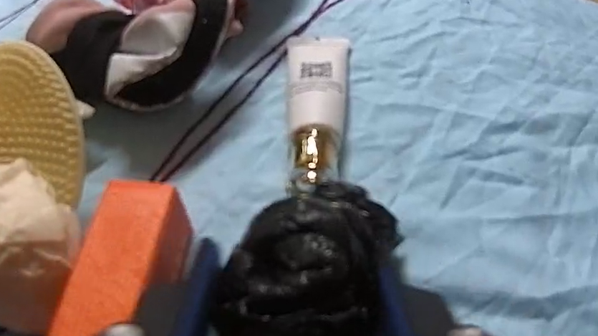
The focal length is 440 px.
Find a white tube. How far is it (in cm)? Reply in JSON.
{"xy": [319, 62], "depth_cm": 18.1}
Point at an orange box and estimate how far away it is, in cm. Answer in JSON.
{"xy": [136, 243], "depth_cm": 11.5}
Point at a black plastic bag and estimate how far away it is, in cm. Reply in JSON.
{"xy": [295, 318], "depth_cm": 9.4}
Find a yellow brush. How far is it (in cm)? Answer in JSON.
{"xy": [13, 111], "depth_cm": 13.7}
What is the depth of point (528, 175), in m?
0.148
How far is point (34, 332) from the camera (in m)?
0.109
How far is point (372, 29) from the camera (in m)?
0.207
